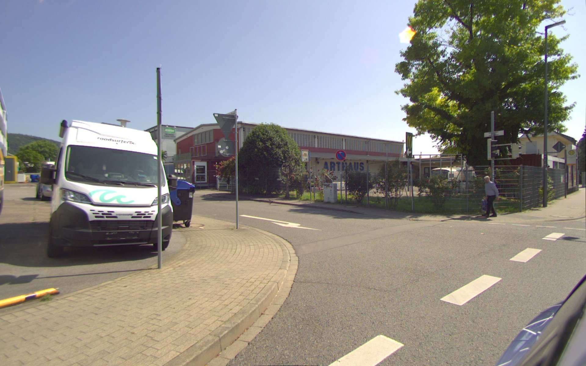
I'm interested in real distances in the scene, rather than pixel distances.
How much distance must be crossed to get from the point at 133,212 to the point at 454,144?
72.0 feet

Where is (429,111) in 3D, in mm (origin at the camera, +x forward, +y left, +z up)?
(22108, -10230, 4754)

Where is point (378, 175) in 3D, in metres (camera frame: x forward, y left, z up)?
(15.58, -4.61, 0.22)

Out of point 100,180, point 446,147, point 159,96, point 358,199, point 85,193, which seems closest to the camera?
point 159,96

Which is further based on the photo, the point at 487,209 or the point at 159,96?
the point at 487,209

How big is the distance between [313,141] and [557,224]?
35.7 m

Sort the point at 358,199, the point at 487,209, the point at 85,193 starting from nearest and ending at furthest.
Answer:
the point at 85,193
the point at 487,209
the point at 358,199

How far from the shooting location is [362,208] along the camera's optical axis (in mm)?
14842

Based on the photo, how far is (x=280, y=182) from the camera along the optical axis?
22.0m

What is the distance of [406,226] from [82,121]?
9334 mm

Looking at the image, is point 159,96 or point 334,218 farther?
point 334,218

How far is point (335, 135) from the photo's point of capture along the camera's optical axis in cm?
4815

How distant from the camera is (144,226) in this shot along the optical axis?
553 centimetres

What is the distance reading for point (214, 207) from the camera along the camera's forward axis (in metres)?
16.8

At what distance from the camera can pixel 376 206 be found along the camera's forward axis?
15378 mm

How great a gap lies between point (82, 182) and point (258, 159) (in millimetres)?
17008

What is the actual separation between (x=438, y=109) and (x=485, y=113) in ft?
14.5

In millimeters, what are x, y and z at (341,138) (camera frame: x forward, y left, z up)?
(49029, -8432, 6483)

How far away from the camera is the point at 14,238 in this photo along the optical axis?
661 cm

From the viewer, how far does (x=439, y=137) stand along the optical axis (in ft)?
76.9

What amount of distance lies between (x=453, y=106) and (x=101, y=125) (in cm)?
2601

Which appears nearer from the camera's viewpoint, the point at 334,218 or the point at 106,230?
the point at 106,230

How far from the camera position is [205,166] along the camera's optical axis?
37.3 meters
